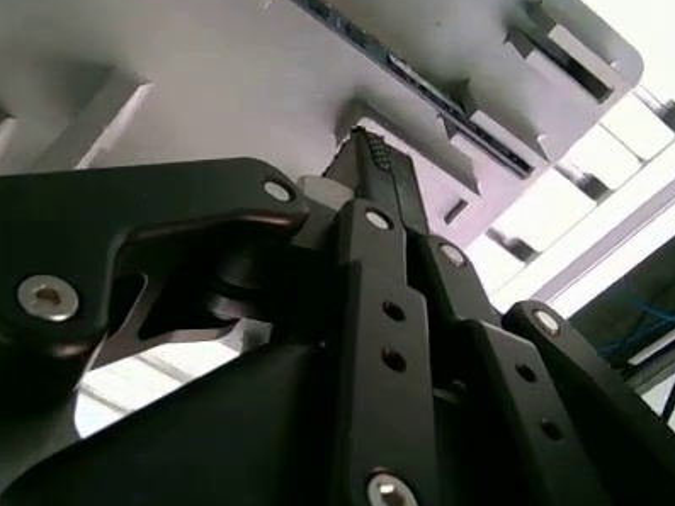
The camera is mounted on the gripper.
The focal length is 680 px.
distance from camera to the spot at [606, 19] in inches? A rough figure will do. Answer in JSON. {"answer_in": 9}
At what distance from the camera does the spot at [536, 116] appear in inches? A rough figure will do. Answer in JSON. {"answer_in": 10}
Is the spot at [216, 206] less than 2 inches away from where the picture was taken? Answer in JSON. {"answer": false}
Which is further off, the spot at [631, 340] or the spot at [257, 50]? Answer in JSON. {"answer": "spot at [631, 340]"}
